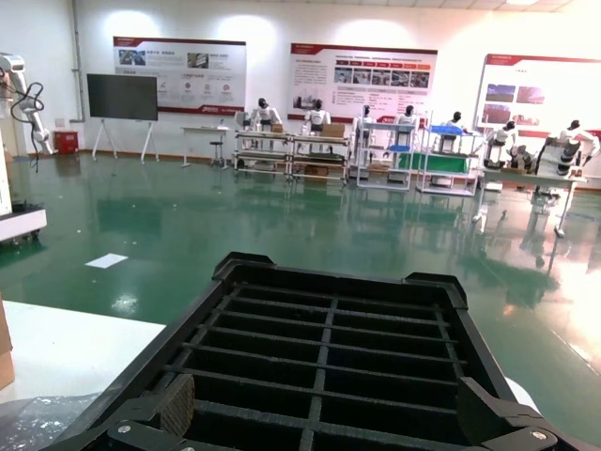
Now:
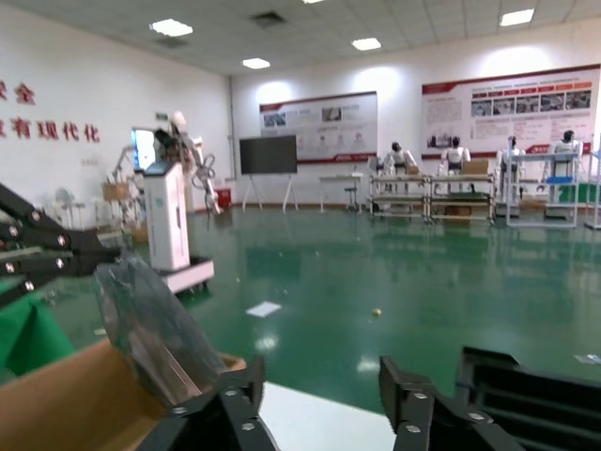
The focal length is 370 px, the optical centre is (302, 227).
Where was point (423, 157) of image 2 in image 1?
[288, 116]
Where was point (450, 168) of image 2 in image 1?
[312, 130]
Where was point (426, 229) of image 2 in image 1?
[288, 187]
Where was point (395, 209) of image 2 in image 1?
[260, 166]
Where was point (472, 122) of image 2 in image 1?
[335, 88]
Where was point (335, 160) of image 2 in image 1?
[201, 110]
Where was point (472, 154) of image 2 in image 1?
[332, 118]
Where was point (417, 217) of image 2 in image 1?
[280, 175]
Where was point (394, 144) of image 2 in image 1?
[261, 100]
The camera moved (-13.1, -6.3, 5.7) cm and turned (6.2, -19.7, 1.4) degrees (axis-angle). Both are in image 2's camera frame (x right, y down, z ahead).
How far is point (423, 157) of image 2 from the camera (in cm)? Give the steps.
In image 1: (288, 116)
Lens distortion: small
Corrected for the turn = (288, 116) rotated by (-6.2, 19.7, -1.4) degrees = (415, 154)
Disparity in x = 415 - 423 = -8 px, too small to triangulate
Depth: about 678.2 cm
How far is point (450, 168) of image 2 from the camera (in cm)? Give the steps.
In image 1: (312, 130)
Lens distortion: small
Corrected for the turn = (312, 130) rotated by (-6.2, 19.7, -1.4) degrees = (442, 165)
Disparity in x = 442 - 450 = -8 px, too small to triangulate
Depth: about 614.3 cm
